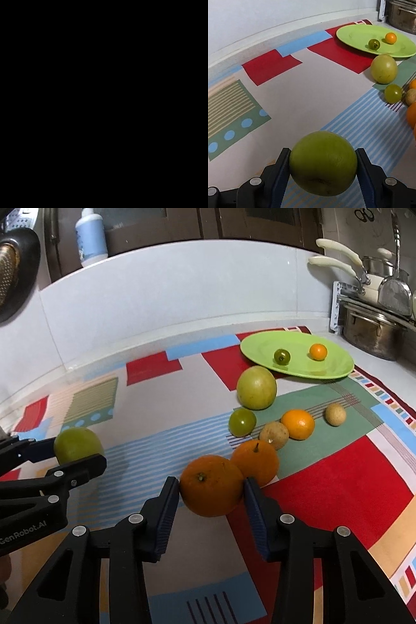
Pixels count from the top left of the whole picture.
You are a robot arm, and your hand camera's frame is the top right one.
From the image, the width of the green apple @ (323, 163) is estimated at four centimetres.
